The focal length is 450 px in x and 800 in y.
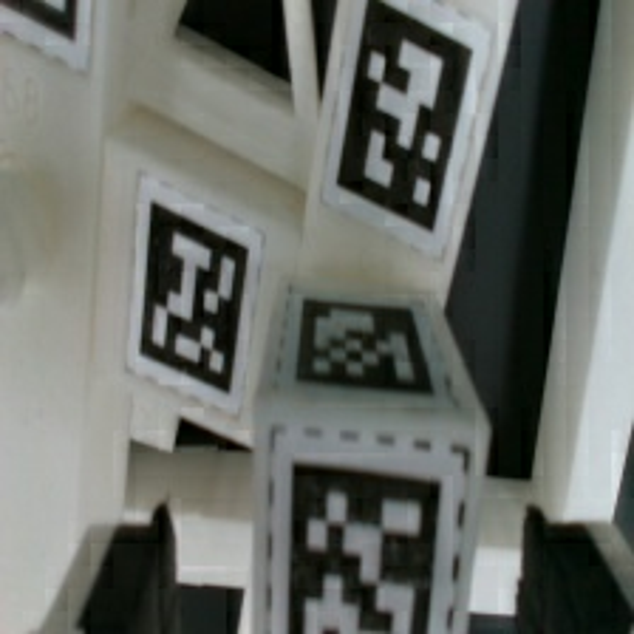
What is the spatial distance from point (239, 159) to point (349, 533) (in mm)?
51

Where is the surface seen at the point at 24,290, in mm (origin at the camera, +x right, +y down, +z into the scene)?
(-63, -3, 94)

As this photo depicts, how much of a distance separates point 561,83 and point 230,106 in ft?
0.46

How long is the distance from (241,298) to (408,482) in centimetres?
4.5

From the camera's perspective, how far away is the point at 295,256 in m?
0.09

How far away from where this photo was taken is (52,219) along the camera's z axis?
0.300 ft

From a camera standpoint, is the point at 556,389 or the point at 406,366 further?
the point at 556,389

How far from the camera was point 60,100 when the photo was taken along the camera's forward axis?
0.284ft

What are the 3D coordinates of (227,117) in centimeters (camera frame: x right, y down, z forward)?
(-2.0, -2.3, 9.4)

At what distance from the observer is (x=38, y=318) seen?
0.315 feet

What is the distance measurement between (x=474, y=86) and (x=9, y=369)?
103 mm

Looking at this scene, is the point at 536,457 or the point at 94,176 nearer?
the point at 94,176

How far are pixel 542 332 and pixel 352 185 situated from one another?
0.466 ft

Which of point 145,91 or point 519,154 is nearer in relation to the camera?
point 145,91

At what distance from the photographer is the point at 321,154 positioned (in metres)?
0.09

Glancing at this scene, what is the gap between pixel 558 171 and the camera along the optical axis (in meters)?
0.18

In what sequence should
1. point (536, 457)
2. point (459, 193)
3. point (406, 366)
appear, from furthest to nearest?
point (536, 457) → point (459, 193) → point (406, 366)

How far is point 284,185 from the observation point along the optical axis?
0.10 metres

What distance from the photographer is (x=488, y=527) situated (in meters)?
0.19

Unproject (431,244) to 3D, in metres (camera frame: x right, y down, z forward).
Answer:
(0.022, -0.007, 0.088)

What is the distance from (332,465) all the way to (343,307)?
0.02m

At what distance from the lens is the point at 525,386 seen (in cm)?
20.1

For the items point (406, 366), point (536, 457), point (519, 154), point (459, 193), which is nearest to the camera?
point (406, 366)
